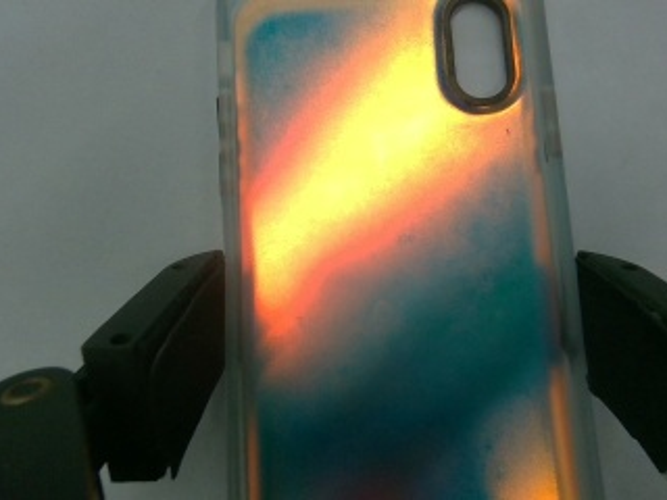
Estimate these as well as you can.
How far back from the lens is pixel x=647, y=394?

6.6 cm

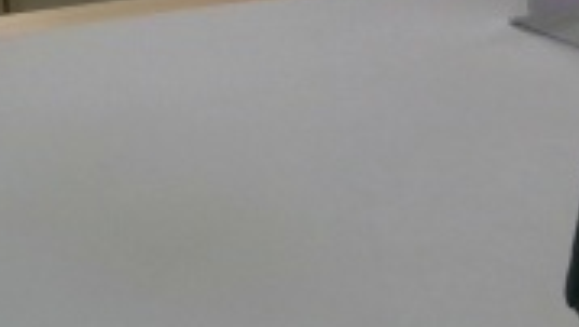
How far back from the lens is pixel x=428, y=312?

24.4 cm

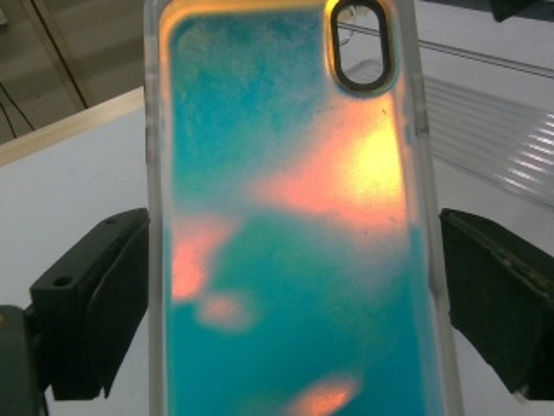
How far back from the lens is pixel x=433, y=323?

8.6 cm

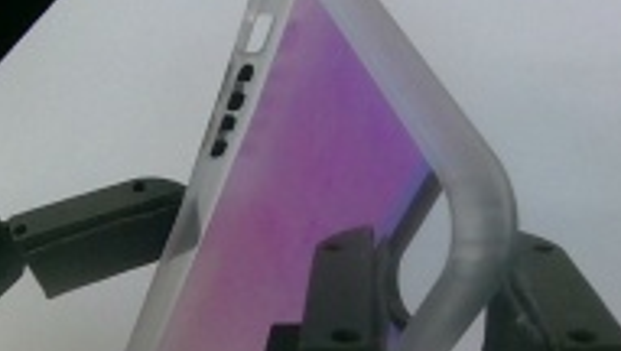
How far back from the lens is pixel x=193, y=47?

39.3 cm

